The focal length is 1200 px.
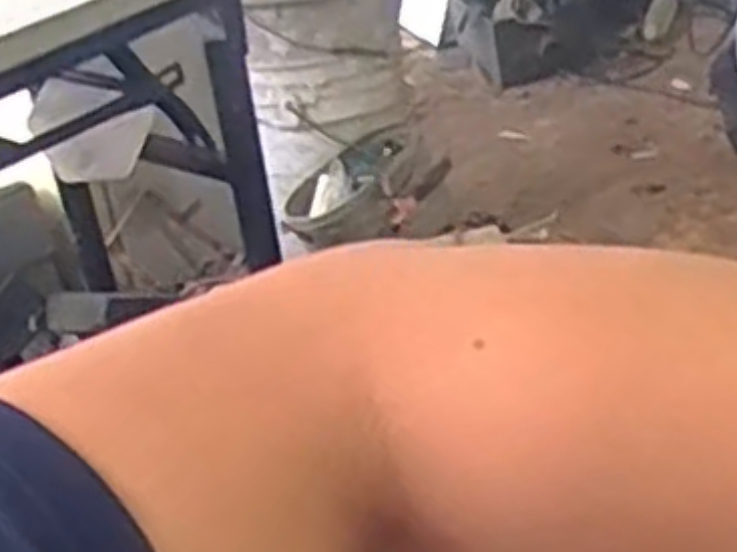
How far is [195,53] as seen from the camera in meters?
1.226

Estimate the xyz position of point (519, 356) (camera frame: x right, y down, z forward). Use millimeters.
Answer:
(30, 16, 237)

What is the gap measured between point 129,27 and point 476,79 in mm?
1483

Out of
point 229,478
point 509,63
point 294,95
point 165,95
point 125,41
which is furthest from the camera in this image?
point 509,63

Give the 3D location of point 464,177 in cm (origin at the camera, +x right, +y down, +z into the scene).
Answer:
(17.5, -17.8, 216.6)

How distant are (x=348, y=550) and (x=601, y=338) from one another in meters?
0.065

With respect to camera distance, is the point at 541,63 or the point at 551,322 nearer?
the point at 551,322

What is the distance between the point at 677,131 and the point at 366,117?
0.794m

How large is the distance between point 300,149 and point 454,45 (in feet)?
3.292

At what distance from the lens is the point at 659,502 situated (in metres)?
0.244

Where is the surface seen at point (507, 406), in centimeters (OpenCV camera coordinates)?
(2.7, 2.6, 23.8)

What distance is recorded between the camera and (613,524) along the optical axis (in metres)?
0.249

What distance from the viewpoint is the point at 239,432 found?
229 mm

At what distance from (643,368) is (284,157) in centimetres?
151.2

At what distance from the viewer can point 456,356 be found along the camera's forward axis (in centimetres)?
23.8

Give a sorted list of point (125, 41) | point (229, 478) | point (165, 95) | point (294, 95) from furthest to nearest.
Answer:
point (294, 95) > point (165, 95) > point (125, 41) > point (229, 478)

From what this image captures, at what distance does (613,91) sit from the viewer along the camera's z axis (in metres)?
2.463

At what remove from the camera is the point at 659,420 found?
238 mm

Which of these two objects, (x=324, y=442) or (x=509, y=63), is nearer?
(x=324, y=442)

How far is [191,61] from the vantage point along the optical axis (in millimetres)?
1239

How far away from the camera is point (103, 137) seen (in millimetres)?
1236

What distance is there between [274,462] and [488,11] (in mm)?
2424

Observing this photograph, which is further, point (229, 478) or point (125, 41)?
point (125, 41)
